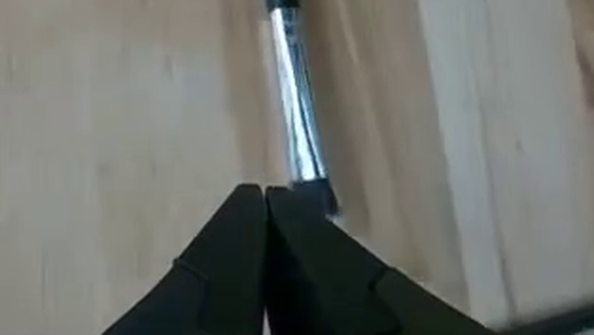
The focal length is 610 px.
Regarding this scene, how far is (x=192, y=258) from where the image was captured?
7.6 cm

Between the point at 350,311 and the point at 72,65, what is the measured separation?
0.323 ft

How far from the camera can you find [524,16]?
0.566ft

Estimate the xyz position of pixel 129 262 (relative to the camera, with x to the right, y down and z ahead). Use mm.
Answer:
(-39, 22, 139)

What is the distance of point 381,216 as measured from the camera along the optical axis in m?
0.158

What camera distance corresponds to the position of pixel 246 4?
150mm

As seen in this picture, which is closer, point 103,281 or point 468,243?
point 103,281

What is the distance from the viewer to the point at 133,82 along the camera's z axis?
0.463ft

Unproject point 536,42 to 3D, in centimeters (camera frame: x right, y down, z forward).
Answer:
(6.4, -3.4, 17.3)

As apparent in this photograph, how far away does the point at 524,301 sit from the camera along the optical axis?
168mm

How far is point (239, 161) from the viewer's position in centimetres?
14.8

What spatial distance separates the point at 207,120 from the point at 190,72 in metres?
0.012

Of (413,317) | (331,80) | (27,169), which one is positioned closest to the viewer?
(413,317)

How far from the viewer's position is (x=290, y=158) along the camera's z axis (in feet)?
0.497

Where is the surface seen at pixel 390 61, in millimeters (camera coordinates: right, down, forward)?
(24, -27, 161)

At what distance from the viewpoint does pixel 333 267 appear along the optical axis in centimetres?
7.8

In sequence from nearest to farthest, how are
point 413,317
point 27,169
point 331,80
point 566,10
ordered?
1. point 413,317
2. point 27,169
3. point 331,80
4. point 566,10

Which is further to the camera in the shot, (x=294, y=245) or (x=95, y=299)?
(x=95, y=299)

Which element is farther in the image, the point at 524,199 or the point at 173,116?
the point at 524,199

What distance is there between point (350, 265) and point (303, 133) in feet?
0.253

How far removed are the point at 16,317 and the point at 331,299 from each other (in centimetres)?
9.2

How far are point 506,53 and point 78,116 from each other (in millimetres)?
113

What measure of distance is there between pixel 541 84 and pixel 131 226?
115mm
